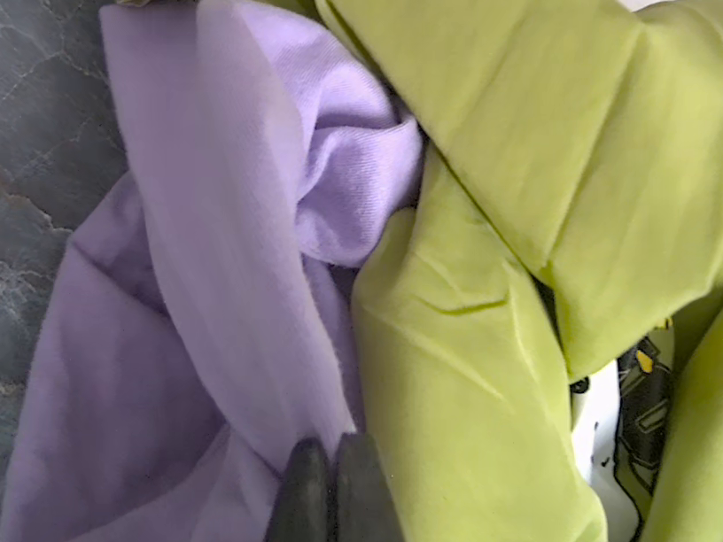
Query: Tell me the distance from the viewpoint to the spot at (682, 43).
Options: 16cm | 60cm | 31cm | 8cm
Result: 16cm
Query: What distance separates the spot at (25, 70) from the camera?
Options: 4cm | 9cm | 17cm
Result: 17cm
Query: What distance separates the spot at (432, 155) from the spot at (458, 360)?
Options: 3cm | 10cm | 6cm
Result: 6cm
